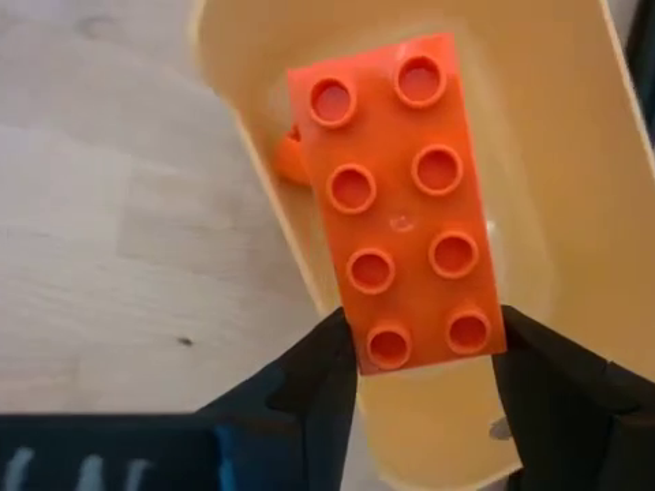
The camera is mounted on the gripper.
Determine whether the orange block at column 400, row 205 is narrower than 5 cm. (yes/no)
Yes

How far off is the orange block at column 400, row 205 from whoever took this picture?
~8.2 cm

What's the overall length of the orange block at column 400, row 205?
~6.0 cm

